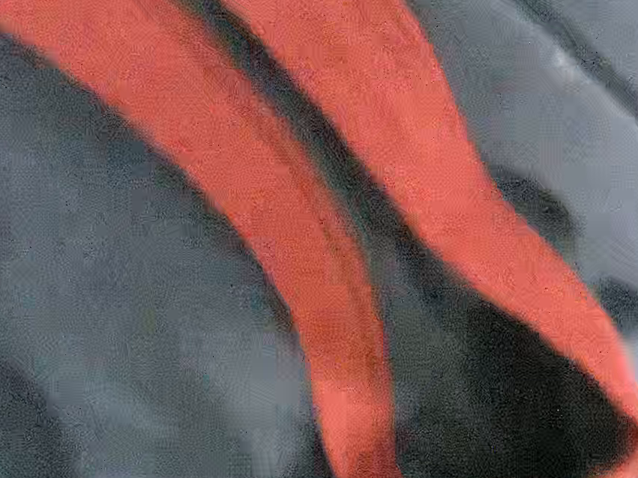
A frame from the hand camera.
camera-to-point at [433, 215] distance: 9.1 centimetres
the point at [151, 34] distance from viewpoint: 7.7 centimetres
viewer distance to the point at [401, 231]: 9.4 centimetres
est. distance the point at [390, 166] to the point at [196, 110]: 3.3 centimetres
depth reading for the point at [390, 166]: 8.7 centimetres
the point at [438, 156] distance to camera: 8.8 centimetres
